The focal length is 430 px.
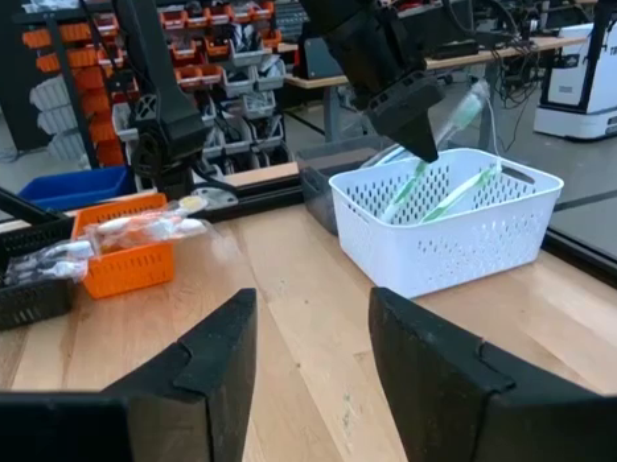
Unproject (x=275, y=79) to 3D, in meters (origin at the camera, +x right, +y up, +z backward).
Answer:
(-0.165, 0.734, -2.059)

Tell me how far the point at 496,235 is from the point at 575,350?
113mm

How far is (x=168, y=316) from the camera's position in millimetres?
414

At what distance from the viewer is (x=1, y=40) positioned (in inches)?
119.26

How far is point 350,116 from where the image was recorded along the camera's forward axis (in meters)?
3.770

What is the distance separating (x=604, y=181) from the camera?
270.2 cm

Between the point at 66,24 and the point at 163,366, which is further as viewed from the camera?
the point at 66,24

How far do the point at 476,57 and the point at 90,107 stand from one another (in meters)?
2.148

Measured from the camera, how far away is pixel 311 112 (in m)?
3.763

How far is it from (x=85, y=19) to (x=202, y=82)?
0.744 meters

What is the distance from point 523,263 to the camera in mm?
448

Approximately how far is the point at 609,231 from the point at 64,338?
8.093 ft

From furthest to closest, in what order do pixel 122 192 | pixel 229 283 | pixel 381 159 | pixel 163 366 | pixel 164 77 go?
pixel 122 192 → pixel 381 159 → pixel 164 77 → pixel 229 283 → pixel 163 366

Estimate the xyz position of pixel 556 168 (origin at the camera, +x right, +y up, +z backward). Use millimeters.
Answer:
(1614, 411, -2925)

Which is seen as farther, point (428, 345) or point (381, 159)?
point (381, 159)

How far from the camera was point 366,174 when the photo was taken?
49.5 cm

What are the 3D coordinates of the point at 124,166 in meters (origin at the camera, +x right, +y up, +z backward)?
(-0.948, 0.331, -2.115)

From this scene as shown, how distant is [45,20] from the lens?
2036 millimetres

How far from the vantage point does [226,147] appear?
6.973 ft

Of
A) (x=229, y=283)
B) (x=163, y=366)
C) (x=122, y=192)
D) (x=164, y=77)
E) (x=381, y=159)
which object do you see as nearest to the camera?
(x=163, y=366)

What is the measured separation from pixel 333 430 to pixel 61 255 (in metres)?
0.297

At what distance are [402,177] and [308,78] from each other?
68.09 inches

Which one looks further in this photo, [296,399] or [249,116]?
[249,116]
